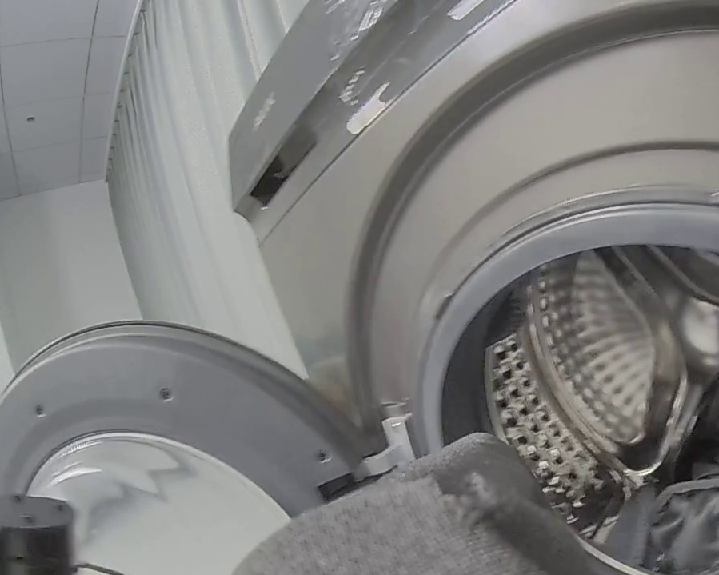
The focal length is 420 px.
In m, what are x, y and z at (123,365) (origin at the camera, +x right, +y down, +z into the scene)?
(-0.188, 0.057, 0.316)

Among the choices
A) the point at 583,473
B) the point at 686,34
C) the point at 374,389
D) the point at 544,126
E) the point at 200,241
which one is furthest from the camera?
the point at 200,241

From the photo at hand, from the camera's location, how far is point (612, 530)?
371mm

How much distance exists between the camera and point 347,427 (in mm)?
316

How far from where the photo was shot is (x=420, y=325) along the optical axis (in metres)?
0.265

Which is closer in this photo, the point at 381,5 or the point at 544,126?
the point at 544,126

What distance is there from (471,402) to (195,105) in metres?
1.926

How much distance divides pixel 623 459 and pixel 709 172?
0.495m

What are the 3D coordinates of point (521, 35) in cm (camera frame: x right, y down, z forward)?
(6.3, -10.9, 15.2)

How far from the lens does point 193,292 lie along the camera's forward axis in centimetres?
232.2

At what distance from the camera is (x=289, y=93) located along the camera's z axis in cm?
29.7

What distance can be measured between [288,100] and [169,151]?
86.87 inches

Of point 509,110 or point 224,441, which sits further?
point 224,441

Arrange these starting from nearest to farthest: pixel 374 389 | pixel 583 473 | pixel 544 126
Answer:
pixel 544 126 → pixel 374 389 → pixel 583 473

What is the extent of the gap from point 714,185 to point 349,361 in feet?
0.913

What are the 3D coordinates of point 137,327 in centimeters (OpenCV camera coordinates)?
(-18.2, 3.0, 33.2)

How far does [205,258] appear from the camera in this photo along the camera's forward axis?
2.037 m

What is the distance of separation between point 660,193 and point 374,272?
0.188 meters

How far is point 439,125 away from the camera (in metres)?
0.204

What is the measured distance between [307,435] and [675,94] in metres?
0.301

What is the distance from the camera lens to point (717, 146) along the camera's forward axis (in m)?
0.110

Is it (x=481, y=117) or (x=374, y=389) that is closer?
(x=481, y=117)

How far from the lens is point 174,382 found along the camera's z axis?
0.312 metres
